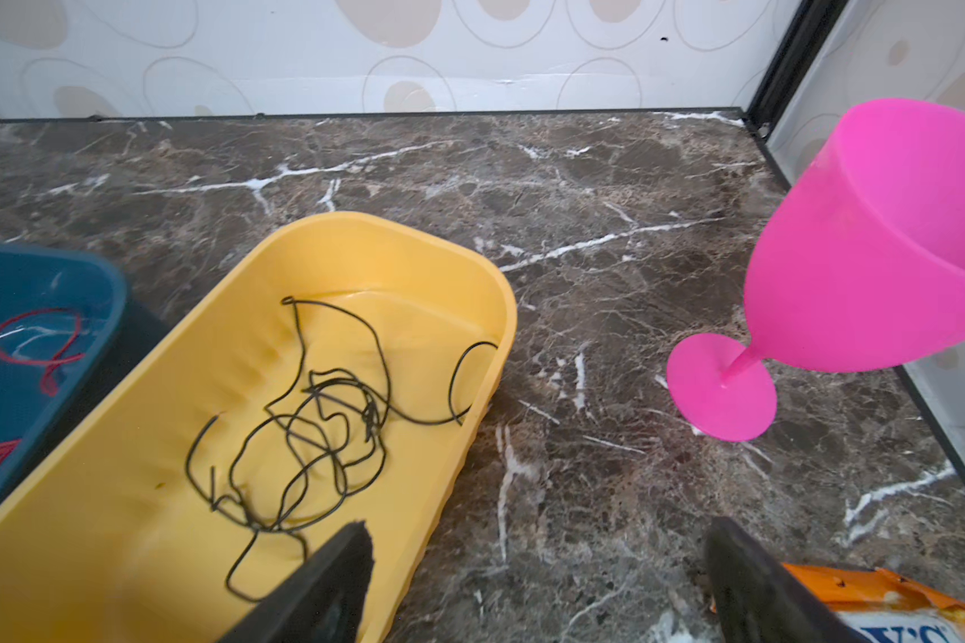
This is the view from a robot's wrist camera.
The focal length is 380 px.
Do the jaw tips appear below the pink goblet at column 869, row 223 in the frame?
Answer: Yes.
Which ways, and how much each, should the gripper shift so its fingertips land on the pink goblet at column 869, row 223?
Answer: To land the fingertips on the pink goblet, translate the gripper 99 mm to the right, 62 mm up and 50 mm forward.
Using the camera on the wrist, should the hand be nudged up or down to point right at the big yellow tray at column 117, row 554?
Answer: In the camera picture, the jaws need to travel toward the big yellow tray by going down.
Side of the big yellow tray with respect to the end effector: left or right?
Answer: The big yellow tray lies to the gripper's left.
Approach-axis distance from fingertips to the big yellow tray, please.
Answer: Measured along the approach axis, the fingertips are short of the big yellow tray by 57 mm.
